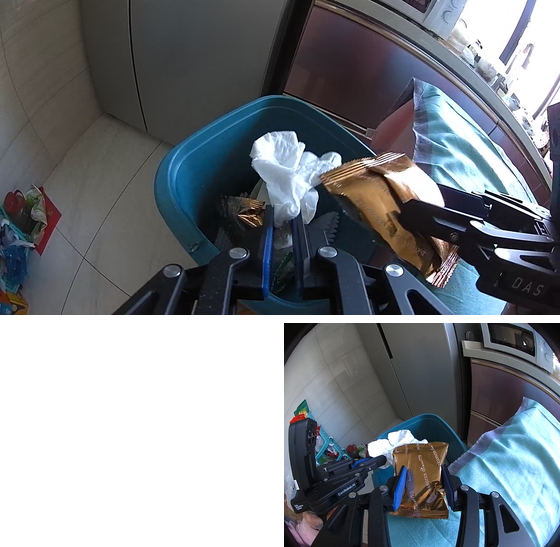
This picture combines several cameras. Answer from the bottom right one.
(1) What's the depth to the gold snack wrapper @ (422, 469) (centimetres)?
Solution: 11.2 cm
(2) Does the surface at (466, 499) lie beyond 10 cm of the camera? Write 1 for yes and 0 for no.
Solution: 0
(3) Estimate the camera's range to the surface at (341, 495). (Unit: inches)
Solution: 3.0 in
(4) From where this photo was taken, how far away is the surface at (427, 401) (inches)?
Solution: 28.7 in
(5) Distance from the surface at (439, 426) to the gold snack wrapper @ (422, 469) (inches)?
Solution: 6.9 in
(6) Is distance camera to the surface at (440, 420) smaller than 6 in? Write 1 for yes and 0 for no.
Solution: 0
